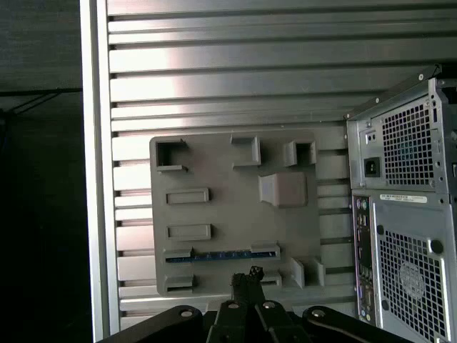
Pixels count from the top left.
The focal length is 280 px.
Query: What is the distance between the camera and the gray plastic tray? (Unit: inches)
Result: 14.6 inches.
